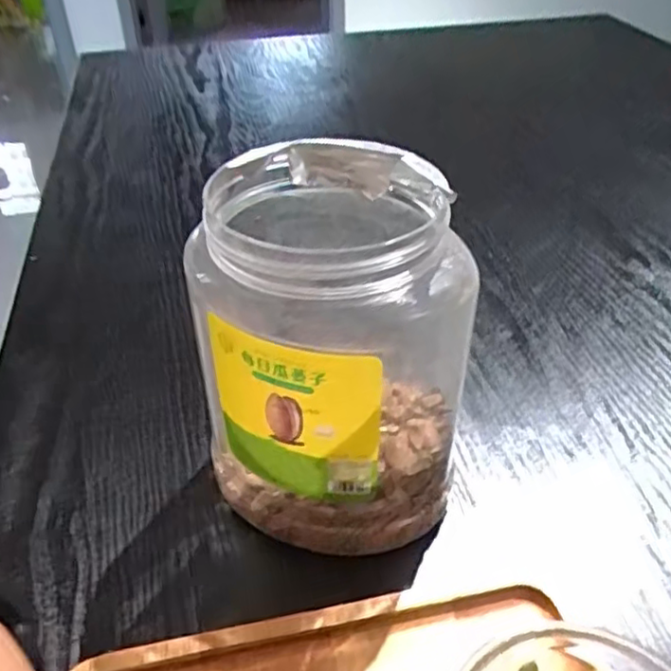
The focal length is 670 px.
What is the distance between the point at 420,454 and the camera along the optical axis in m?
0.278

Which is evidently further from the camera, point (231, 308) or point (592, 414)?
point (592, 414)

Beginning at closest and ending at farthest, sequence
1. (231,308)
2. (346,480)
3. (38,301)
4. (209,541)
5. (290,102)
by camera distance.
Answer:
(231,308) < (346,480) < (209,541) < (38,301) < (290,102)

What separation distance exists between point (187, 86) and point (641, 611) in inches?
29.29

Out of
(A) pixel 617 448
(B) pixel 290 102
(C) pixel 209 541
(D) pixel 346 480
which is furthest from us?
(B) pixel 290 102

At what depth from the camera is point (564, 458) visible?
0.343 m

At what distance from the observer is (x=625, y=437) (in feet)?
1.160

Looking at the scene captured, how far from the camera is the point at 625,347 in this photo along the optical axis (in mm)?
407

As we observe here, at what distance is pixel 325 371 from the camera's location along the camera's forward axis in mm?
238

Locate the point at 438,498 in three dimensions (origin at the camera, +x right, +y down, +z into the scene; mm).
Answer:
(45, 72, 296)

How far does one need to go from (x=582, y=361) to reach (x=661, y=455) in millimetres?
75

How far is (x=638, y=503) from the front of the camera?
31.9 cm

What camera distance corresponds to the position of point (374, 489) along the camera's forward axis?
0.909ft

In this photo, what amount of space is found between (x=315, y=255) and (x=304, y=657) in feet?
0.499

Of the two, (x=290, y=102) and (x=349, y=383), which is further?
(x=290, y=102)

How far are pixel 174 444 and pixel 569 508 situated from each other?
204 mm

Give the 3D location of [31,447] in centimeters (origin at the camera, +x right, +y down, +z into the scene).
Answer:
(-16.0, 5.9, 35.4)

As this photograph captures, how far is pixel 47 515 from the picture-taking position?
0.322m

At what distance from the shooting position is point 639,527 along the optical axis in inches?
12.14

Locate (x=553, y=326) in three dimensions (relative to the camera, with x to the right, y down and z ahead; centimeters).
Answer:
(13.7, -0.6, 42.2)

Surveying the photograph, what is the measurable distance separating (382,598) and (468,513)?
7.4cm

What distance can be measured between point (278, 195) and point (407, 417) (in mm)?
114

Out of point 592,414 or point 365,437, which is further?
point 592,414
